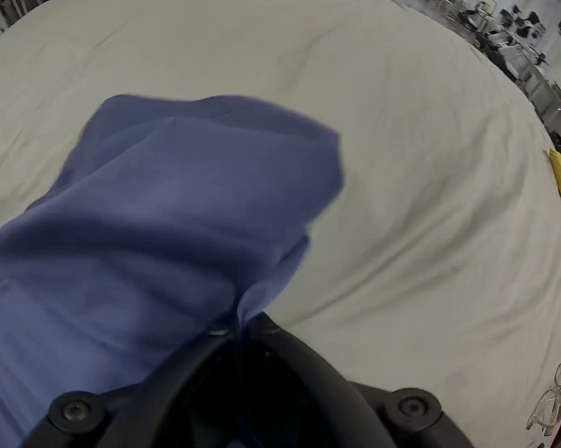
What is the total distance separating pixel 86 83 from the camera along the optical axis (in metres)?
0.135

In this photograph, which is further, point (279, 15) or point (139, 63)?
point (279, 15)

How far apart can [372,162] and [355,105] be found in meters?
0.053

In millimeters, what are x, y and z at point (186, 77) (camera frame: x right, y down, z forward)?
(-69, -113, 146)

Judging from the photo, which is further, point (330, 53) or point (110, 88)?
point (330, 53)

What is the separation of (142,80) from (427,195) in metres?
0.232

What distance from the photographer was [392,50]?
0.712 feet

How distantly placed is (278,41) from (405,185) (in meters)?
0.174

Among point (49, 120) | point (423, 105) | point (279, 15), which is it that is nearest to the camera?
point (49, 120)

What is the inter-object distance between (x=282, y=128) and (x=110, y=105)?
120 millimetres

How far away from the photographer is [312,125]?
138 mm

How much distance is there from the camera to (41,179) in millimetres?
108

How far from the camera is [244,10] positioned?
0.674ft

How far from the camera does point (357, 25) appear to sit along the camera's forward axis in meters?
0.230

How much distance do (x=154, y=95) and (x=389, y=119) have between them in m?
0.174

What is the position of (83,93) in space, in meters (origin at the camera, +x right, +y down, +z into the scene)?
(-0.167, -0.114, 0.130)

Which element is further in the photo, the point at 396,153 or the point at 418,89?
the point at 418,89

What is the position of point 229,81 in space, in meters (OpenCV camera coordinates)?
(-0.035, -0.105, 0.148)

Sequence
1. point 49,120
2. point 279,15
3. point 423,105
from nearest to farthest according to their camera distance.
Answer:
point 49,120, point 423,105, point 279,15

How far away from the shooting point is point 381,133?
0.155m

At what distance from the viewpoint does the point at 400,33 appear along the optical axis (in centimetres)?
25.3

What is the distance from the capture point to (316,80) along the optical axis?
0.165 meters

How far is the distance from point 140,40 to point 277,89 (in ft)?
0.566
